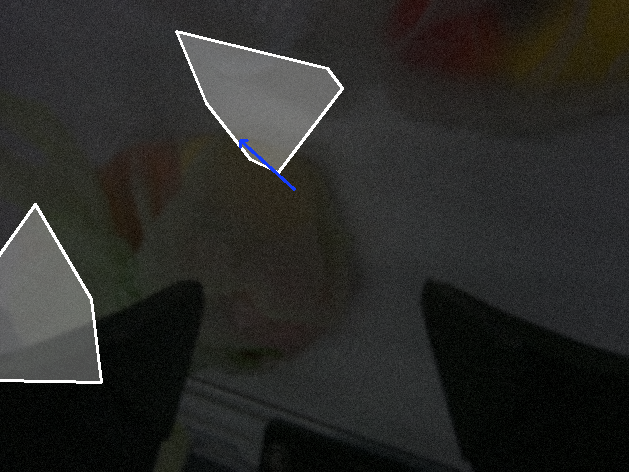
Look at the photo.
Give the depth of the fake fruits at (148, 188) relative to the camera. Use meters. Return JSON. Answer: {"answer_m": 0.296}
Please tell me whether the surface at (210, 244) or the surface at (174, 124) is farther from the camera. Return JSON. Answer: {"answer": "surface at (174, 124)"}
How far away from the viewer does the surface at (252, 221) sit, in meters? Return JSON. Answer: {"answer_m": 0.254}
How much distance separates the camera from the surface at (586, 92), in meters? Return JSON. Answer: {"answer_m": 0.241}
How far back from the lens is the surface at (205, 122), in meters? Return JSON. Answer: {"answer_m": 0.347}
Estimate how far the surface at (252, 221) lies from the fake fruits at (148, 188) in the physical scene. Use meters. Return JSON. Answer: {"answer_m": 0.099}
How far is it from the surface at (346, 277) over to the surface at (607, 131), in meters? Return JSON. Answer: {"answer_m": 0.213}
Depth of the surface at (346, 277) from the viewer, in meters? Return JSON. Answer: {"answer_m": 0.322}
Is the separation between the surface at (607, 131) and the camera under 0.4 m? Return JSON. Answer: {"answer": true}
